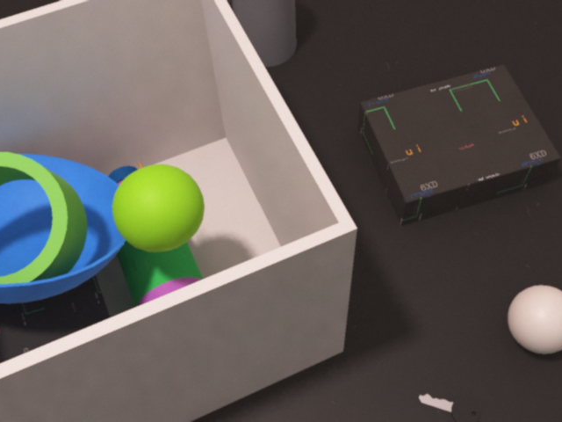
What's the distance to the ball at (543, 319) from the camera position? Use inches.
22.0 inches
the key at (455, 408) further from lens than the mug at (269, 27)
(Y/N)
N
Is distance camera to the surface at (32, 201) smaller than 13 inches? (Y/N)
N
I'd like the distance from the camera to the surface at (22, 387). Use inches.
15.7 inches
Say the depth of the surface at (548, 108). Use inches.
28.7 inches
